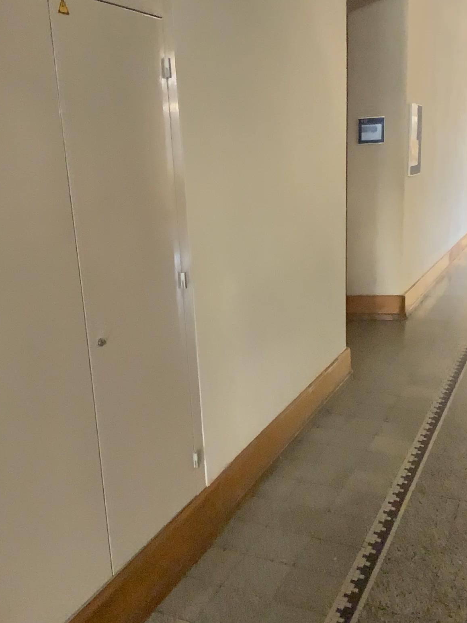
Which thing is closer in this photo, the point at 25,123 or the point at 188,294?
the point at 25,123

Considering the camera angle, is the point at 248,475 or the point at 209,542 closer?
the point at 209,542

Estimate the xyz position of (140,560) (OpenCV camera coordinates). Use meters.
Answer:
(-0.31, 0.84, 2.16)

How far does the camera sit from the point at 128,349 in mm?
2040

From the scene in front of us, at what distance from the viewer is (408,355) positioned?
468 cm

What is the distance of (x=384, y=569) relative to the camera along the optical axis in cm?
234

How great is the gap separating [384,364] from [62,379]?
3.13m

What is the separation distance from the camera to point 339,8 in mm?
3380

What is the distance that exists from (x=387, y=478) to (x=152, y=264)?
1.61 meters

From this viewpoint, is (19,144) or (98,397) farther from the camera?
(98,397)

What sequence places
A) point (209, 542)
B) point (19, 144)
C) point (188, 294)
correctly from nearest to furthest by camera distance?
point (19, 144), point (188, 294), point (209, 542)

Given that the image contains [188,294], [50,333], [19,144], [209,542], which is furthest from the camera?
[209,542]

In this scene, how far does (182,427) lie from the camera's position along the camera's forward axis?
7.87 ft

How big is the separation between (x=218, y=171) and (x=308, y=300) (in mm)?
1183

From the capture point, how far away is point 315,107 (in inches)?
132

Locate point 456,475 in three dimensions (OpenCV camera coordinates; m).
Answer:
(1.05, 0.77, 2.97)

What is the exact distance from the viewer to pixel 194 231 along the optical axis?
2396mm

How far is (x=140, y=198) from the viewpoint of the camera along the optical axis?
2.05 meters

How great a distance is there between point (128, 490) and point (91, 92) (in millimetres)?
1236

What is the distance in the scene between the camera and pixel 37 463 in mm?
1710

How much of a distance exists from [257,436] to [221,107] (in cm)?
150

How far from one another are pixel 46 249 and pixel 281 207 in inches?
64.9

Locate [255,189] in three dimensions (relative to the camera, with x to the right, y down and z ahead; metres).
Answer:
(0.10, -0.54, 2.85)
